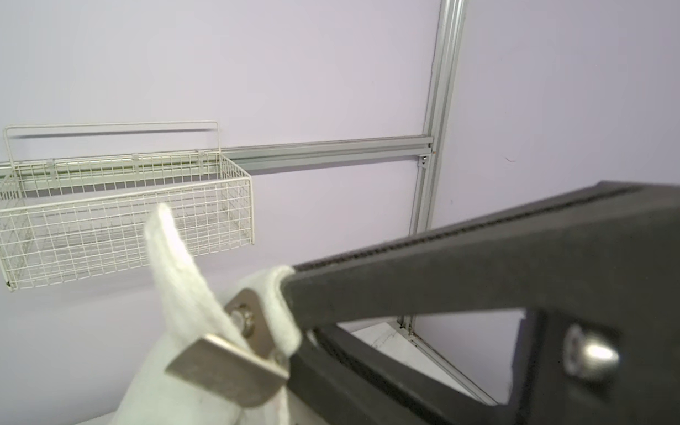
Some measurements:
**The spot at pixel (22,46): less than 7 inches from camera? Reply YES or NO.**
NO

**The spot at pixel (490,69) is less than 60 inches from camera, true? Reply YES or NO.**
YES

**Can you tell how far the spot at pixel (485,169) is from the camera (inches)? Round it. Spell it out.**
twenty-eight inches

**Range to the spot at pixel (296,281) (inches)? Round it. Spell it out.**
three inches

